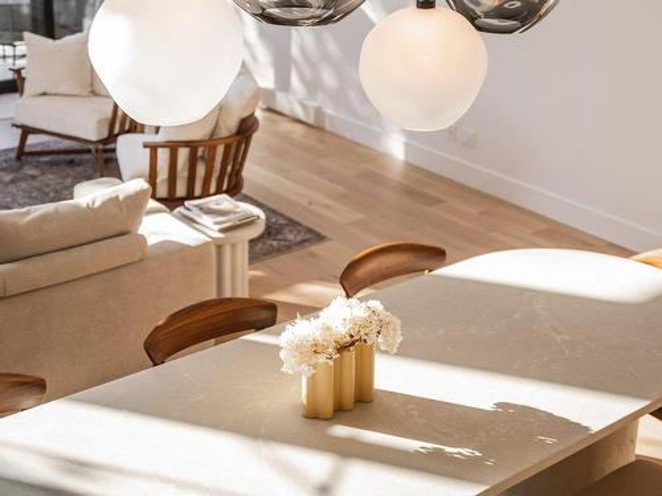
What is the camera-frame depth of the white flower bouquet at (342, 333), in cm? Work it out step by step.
Edge pixels: (279, 354), (400, 321)
Actual span across the line of sight ≈ 33.5 cm
Span in pixels = √((400 − 279)² + (354 − 321)²) = 125 px
Focal length ≈ 1050 px
Depth = focal length × actual span / span in pixels = 1050 × 33.5 / 125 = 281.4 cm
